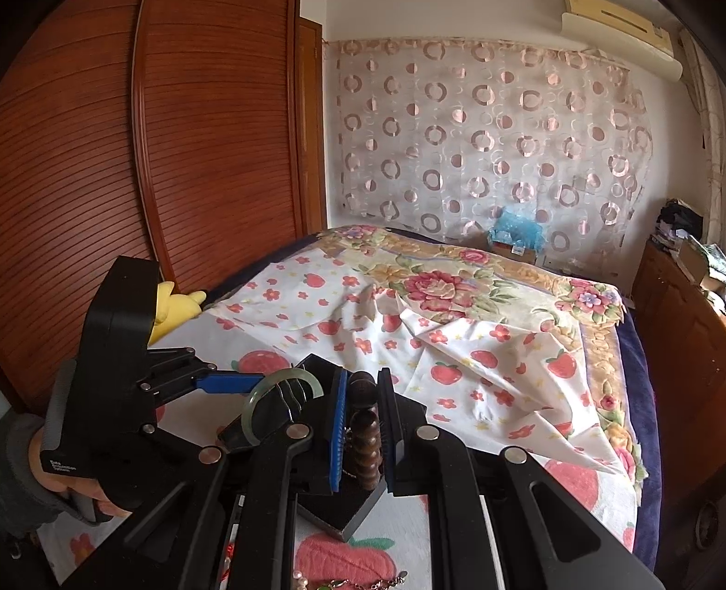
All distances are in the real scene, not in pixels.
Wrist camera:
Distance of pixel <510, 279> relative to pixel <446, 397>? Use a full sentence. Answer: The distance from pixel <446, 397> to pixel <510, 279> is 0.697 m.
I'd like the distance from the camera to pixel <330, 485>. Use a full sentence. Answer: The distance between the camera and pixel <330, 485> comes out to 0.064 m.
From the camera, how far is pixel <369, 127>? Use a full sentence. Answer: From the lens, pixel <369, 127> is about 1.851 m away.
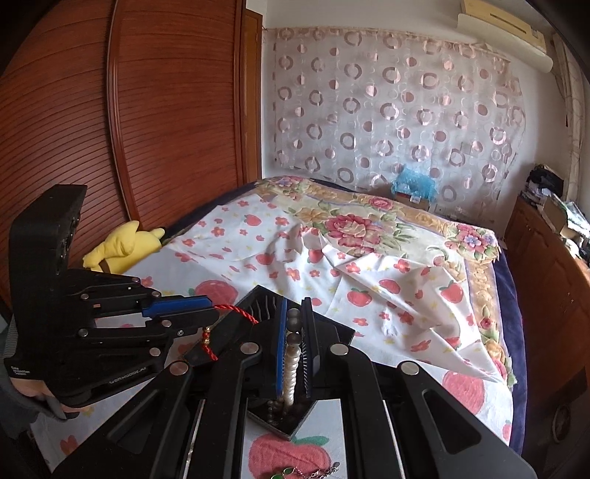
Distance of pixel <471, 195> relative to pixel <256, 182>? Use a full sentence. Answer: The distance from pixel <256, 182> to pixel <471, 195> is 1.697 m.
I'd like the distance from the camera to pixel <471, 195>. Use a full sentence. Answer: The distance between the camera and pixel <471, 195> comes out to 1.423 m.
From the camera, how far is pixel <277, 131>? Use a full sentence. Answer: From the lens, pixel <277, 131> is about 2.029 m away.
